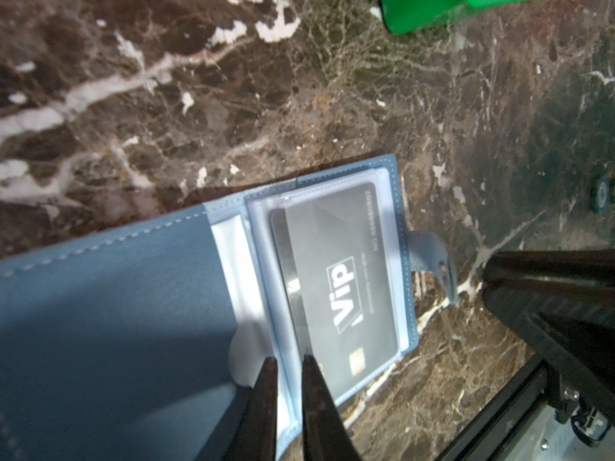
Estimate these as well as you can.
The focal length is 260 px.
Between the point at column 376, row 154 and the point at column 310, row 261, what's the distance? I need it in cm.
6.5 cm.
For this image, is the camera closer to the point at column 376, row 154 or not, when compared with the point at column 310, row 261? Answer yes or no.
No.
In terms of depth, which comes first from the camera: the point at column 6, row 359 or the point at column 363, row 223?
The point at column 6, row 359.
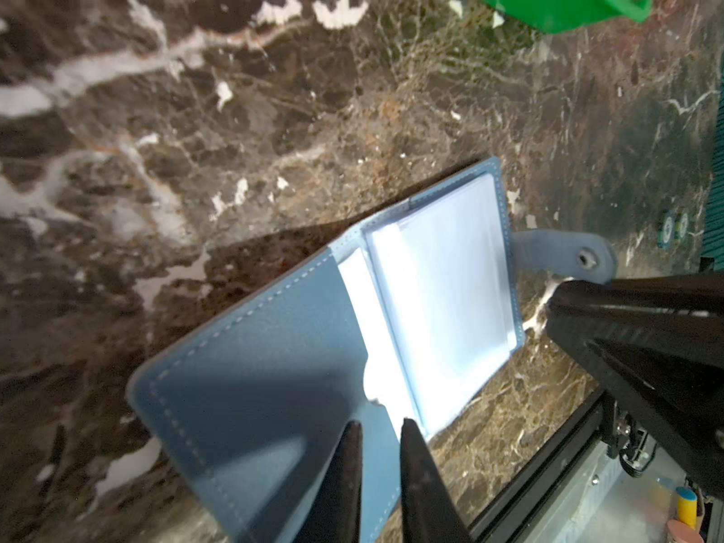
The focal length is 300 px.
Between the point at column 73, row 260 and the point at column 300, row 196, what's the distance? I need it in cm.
5.8 cm.
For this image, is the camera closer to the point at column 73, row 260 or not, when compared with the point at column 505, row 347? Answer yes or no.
Yes.
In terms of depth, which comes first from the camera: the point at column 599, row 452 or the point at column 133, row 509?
The point at column 133, row 509.
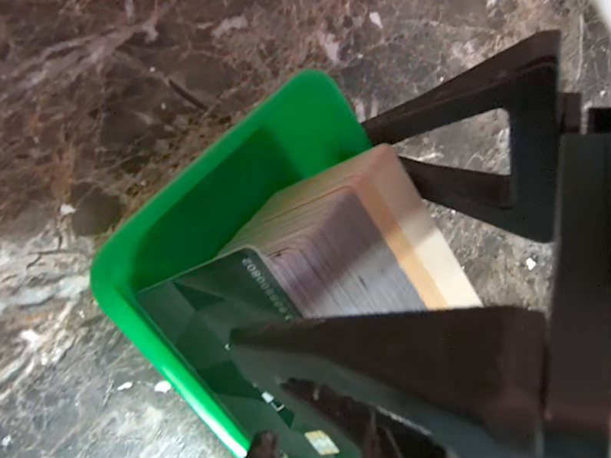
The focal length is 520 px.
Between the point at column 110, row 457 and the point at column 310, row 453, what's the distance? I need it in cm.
6.8 cm.
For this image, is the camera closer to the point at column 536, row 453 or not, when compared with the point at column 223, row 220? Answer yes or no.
Yes.
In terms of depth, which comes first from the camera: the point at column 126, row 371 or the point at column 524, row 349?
The point at column 524, row 349.
